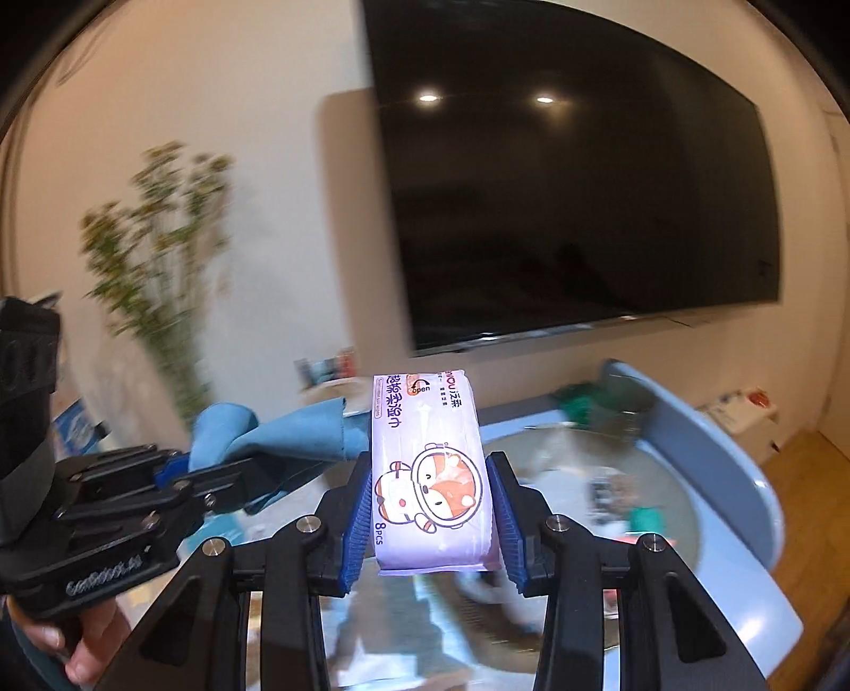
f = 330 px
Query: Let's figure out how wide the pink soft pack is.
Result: About 0.037 m
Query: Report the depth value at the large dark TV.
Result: About 0.340 m
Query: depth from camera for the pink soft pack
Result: About 0.095 m
